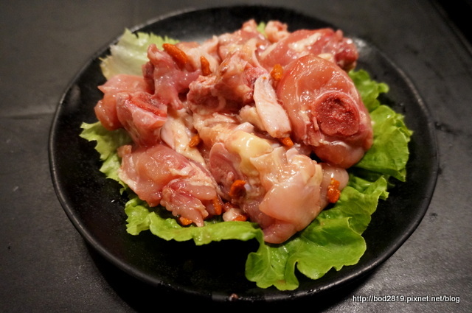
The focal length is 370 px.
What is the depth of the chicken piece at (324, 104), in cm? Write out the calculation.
Edges: (297, 58), (351, 166)
Real size ≈ 7.1 cm
Apparent size = √((351 − 297)² + (166 − 58)²) = 121 px
Distance = focal length × real size ÷ apparent size = 370 × 7.1 ÷ 121 = 21.7 cm
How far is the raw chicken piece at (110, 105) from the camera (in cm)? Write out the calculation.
Edges: (142, 76), (102, 125)
Real size ≈ 4.0 cm
Apparent size = √((142 − 102)² + (125 − 76)²) = 63 px
Distance = focal length × real size ÷ apparent size = 370 × 4.0 ÷ 63 = 23.5 cm
